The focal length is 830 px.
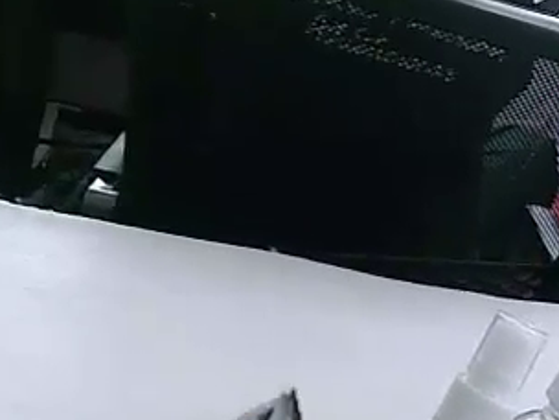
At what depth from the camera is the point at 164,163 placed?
0.70 m

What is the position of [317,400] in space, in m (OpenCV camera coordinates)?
(0.019, 0.097, 0.421)

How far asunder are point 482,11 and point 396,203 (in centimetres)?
19.2

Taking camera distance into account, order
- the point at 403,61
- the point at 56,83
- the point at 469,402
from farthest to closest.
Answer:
the point at 56,83
the point at 403,61
the point at 469,402

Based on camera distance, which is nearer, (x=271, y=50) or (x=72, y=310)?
(x=72, y=310)

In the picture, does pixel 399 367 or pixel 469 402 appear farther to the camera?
pixel 399 367

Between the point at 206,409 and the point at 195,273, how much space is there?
0.371 ft

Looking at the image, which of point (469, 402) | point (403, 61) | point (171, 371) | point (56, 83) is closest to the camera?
point (469, 402)

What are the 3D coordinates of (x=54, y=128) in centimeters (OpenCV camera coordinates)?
(-51.4, -18.7, 198.2)

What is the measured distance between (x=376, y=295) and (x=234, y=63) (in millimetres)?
217

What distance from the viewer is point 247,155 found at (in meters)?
0.68

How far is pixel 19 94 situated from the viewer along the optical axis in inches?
74.73

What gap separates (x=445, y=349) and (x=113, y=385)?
0.640ft

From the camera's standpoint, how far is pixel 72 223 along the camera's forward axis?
1.686ft

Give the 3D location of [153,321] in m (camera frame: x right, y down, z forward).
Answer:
(-0.067, 0.059, 0.450)

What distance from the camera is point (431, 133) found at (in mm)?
644

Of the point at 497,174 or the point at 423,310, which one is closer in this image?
the point at 423,310

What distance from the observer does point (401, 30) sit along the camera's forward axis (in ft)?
1.93

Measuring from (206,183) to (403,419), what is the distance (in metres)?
0.33

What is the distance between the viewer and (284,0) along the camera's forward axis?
58.4cm

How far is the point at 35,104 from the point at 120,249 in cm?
152.2

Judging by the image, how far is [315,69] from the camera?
61.7 centimetres

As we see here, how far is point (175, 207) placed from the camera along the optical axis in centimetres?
72.1
